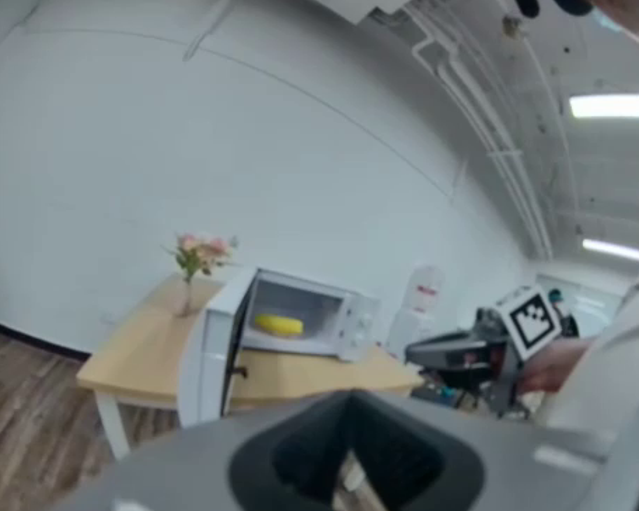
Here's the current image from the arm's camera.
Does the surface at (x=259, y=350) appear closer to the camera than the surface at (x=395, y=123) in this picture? yes
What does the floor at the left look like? It has a brown wood-grain plank pattern.
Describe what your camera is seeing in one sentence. A wooden-topped table against a white wall holds a vase of flowers and an open white microwave with a yellow item inside, while a person at the right holds a dark gripper-like device with a black-and-white marker on it.
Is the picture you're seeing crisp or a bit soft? It is a bit soft and blurry, with little fine detail.
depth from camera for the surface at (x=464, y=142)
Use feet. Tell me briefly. 6.9 feet.
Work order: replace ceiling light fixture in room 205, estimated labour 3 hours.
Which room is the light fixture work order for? Room 205
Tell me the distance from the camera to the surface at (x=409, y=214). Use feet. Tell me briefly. 6.1 feet from the camera.
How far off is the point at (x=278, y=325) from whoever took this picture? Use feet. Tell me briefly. I'd say 2.1 feet.
